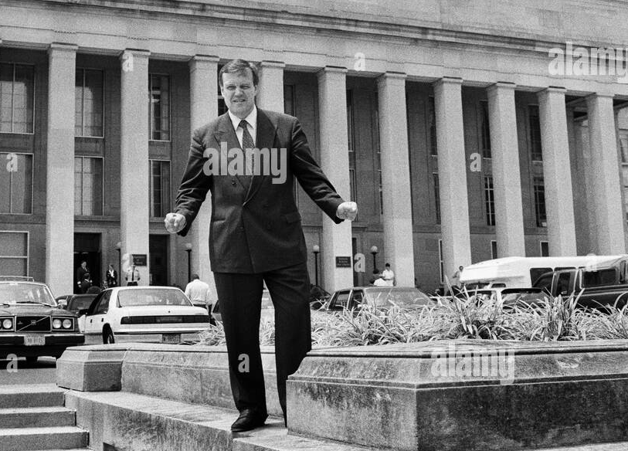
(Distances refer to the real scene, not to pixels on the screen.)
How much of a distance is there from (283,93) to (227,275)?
37.4 meters

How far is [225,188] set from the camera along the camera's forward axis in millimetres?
4854

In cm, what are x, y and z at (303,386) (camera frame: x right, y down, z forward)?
(-6, 87, 471)

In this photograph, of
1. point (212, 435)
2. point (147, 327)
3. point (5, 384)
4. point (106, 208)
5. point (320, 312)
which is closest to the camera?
point (212, 435)

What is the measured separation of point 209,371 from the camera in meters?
6.47

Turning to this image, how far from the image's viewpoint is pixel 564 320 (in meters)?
6.12

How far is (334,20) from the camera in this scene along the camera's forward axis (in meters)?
40.1

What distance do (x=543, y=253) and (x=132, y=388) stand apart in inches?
1643

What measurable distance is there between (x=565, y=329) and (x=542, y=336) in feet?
1.06

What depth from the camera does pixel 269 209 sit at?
4843 millimetres

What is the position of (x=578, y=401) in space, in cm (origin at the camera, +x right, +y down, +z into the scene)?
(126, 84, 426)

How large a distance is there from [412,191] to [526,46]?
9.23 m

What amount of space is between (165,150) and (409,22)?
13320mm

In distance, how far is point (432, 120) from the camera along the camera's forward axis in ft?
149

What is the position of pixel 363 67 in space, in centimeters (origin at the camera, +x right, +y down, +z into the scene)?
(232, -746, 4073)

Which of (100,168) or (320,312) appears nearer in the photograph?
(320,312)

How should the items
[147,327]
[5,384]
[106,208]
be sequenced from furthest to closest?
[106,208], [147,327], [5,384]

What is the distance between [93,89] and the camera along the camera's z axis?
39680mm

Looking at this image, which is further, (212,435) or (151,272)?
(151,272)

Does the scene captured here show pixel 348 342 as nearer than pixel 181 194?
No

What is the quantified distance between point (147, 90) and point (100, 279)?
892 centimetres

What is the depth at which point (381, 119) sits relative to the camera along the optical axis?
135ft

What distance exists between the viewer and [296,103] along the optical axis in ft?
140
